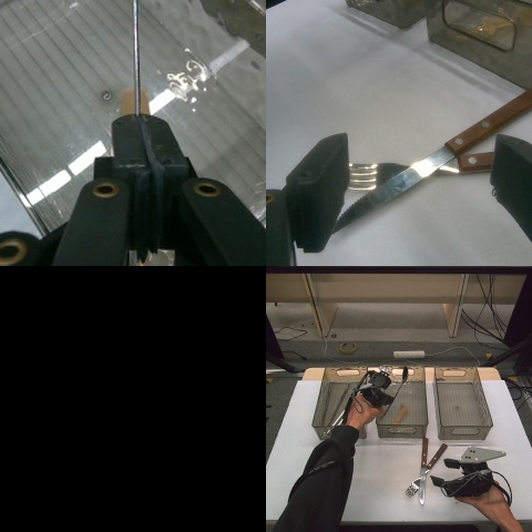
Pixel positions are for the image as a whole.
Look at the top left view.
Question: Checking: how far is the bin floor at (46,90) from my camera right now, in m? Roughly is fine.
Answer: 0.22 m

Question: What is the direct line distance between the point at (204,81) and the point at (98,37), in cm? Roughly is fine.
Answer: 9 cm

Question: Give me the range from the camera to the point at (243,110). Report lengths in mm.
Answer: 227 mm

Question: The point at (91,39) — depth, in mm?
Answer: 236 mm

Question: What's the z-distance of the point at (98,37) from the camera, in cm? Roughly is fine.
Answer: 24 cm

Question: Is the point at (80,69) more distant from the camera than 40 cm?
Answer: no

